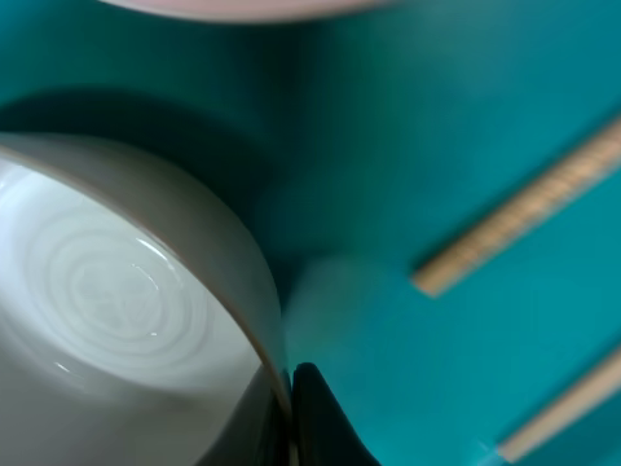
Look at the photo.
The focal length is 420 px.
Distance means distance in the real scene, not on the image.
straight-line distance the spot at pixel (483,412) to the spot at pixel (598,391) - 35 mm
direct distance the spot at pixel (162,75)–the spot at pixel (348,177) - 51 mm
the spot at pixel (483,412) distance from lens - 146 mm
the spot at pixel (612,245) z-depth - 119 mm
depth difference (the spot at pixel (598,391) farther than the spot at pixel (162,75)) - 42 mm
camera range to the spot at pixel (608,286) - 124 mm
